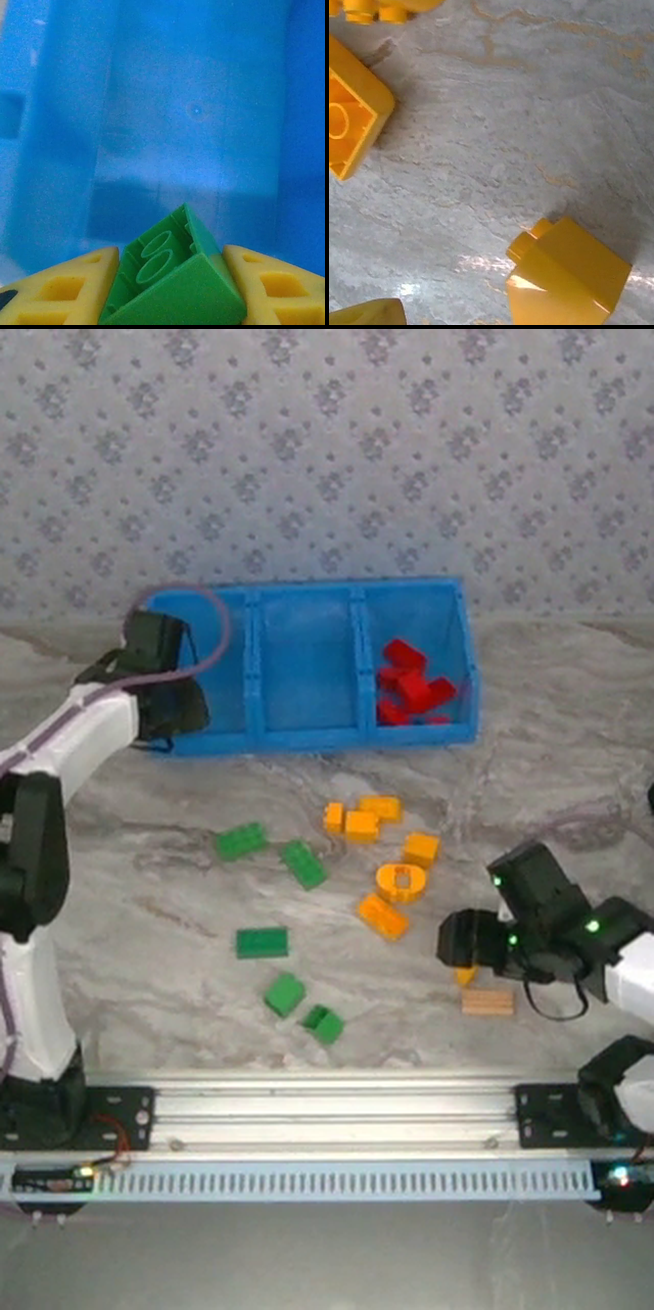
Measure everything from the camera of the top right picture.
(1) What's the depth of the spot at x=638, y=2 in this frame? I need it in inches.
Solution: roughly 4.6 in
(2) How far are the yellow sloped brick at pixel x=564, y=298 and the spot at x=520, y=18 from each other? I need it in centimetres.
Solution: roughly 9.2 cm
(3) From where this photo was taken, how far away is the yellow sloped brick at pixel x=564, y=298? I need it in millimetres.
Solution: roughly 106 mm
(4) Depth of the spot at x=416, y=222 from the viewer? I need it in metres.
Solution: roughly 0.170 m
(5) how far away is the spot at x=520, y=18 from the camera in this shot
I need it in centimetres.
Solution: roughly 13.6 cm
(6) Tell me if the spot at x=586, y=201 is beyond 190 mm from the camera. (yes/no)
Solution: no
